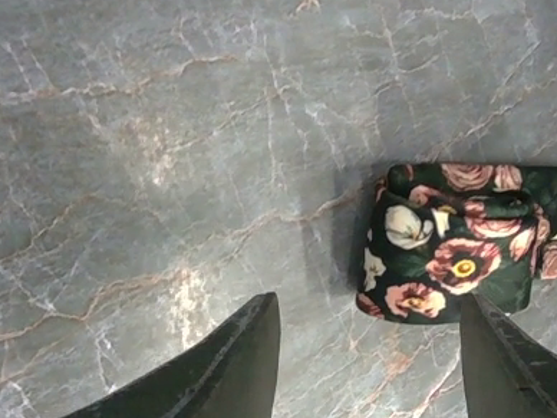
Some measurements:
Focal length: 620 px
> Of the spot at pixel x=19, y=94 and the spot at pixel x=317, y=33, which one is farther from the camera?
The farther one is the spot at pixel x=317, y=33.
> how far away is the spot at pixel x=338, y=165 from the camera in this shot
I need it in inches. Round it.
About 8 inches from the camera.
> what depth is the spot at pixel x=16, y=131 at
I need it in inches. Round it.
About 6 inches from the camera.
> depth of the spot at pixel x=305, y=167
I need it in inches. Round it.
Roughly 8 inches from the viewpoint.
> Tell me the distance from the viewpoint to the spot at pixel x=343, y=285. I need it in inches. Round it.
Looks like 9 inches.
